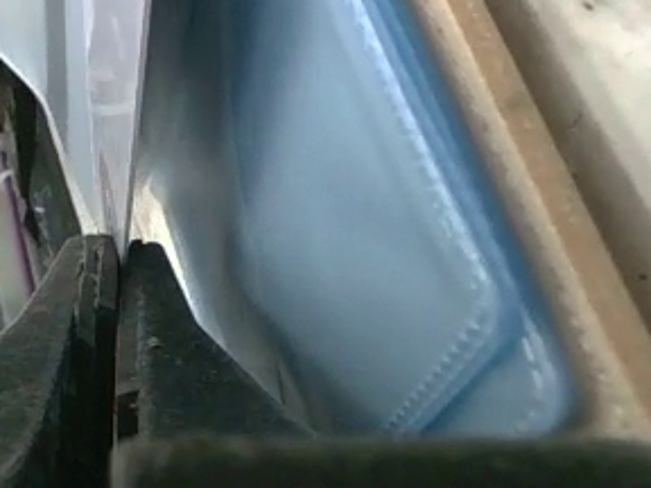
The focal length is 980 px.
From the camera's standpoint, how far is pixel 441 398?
0.087m

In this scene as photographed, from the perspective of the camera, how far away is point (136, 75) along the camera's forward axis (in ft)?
0.378

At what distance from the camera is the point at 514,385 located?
0.078m

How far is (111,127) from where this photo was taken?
0.421 ft

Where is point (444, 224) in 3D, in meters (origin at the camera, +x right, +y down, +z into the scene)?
(0.009, -0.002, 0.082)

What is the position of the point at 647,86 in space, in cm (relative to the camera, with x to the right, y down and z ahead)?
(2.0, -1.0, 6.5)

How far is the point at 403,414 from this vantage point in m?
0.093

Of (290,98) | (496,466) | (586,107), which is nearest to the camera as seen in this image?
(496,466)

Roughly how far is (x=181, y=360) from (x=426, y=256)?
0.026 m

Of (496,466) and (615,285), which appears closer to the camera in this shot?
(496,466)

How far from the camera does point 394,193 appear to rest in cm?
8.8

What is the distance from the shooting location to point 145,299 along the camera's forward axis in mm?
112

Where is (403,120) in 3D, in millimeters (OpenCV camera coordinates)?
(6, -11, 84)

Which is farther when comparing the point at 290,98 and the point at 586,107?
the point at 290,98

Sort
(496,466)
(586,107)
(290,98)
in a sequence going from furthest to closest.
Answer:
(290,98)
(586,107)
(496,466)

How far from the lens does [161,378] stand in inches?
3.54

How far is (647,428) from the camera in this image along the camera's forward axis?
0.224 ft

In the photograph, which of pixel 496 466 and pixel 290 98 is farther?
pixel 290 98

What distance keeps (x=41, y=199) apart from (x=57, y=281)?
319mm

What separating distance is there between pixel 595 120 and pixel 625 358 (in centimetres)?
1.6

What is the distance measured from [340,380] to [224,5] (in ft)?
0.150
